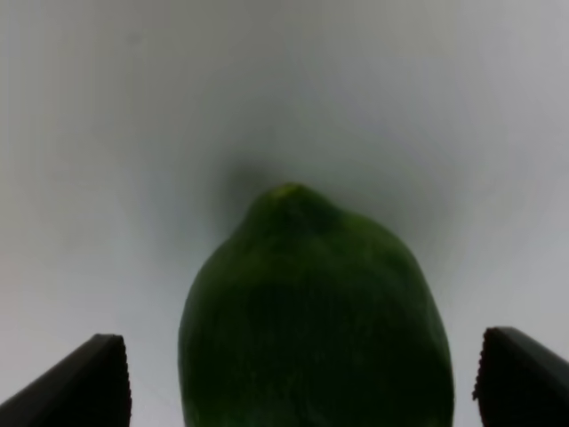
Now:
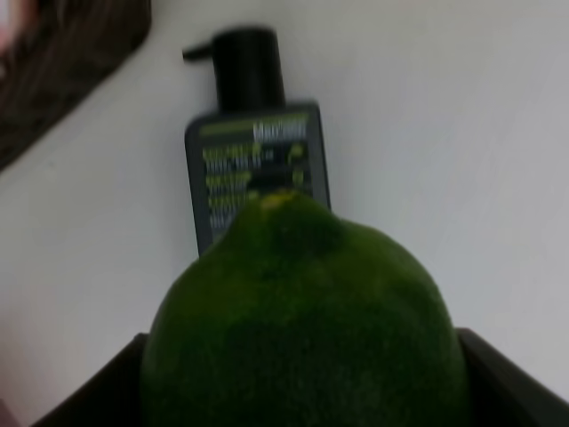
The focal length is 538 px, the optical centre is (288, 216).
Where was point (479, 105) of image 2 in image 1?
out of view
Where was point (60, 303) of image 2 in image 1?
out of view
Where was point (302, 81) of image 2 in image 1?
out of view
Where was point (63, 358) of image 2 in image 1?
out of view
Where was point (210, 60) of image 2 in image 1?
out of view
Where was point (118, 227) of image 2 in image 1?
out of view
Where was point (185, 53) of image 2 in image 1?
out of view
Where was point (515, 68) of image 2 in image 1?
out of view
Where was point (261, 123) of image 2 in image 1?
out of view
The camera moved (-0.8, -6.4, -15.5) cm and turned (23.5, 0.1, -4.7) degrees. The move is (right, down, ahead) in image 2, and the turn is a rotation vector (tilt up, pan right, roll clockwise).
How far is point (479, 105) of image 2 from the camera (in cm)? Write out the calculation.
Same point in image 1: out of view, so can't triangulate
Depth by eye ≈ 27.4 cm
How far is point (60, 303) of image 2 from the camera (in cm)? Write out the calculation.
Same point in image 1: out of view, so can't triangulate
Depth by eye ≈ 27.7 cm
